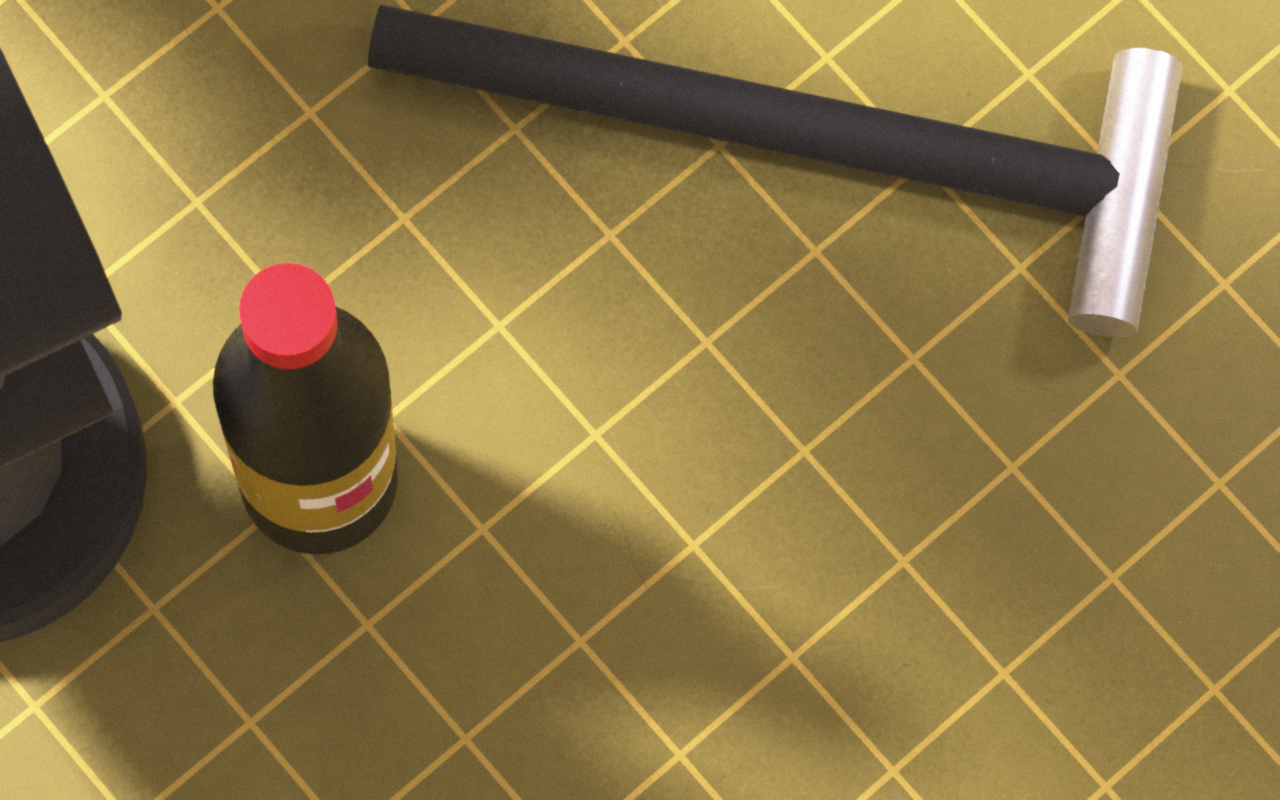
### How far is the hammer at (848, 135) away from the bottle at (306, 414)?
~29 cm

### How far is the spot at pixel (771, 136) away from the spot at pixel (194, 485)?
~26 cm

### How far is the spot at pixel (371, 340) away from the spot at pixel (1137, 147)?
~33 cm

